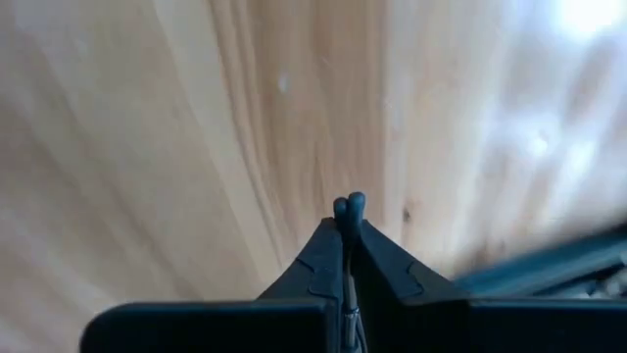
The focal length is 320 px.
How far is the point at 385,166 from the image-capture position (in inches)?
6.55

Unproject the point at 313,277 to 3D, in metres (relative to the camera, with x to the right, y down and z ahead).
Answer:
(-0.001, 0.021, 0.066)

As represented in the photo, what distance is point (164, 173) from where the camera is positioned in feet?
0.430

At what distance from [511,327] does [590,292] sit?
1.251 feet

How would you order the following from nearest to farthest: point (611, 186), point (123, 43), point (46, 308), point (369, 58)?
point (123, 43) → point (369, 58) → point (46, 308) → point (611, 186)

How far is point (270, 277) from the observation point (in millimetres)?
194

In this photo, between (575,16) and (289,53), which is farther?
(575,16)

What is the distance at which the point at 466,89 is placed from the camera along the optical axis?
0.152 m

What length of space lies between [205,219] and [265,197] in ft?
0.101

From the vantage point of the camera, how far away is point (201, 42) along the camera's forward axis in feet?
0.348

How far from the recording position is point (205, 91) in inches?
4.58

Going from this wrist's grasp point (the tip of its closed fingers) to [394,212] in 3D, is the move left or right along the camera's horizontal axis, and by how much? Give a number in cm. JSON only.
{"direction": "right", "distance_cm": 3.5}

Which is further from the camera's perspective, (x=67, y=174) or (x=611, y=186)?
(x=611, y=186)

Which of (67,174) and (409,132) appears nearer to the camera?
(67,174)

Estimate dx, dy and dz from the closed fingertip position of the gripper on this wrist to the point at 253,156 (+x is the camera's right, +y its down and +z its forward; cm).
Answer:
(-3.9, -2.7, 3.0)

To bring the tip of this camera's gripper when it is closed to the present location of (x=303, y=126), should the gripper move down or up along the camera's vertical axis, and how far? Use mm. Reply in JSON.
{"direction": "up", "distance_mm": 40}

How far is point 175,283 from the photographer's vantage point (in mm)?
173

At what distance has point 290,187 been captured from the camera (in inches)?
6.14

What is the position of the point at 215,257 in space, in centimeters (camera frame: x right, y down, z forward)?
(-5.6, 4.3, 17.0)

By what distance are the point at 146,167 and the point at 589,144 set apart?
10.39 inches

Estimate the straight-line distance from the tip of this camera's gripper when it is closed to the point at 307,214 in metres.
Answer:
0.063

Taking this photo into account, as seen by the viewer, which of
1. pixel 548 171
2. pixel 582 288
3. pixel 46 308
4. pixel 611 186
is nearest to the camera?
pixel 46 308

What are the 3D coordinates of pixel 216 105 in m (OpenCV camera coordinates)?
(-0.039, -0.027, 0.121)

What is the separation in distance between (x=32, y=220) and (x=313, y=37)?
5.22 inches

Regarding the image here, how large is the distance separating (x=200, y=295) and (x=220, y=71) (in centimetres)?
13.3

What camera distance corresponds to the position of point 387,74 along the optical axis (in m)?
0.134

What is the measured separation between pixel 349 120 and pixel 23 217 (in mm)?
139
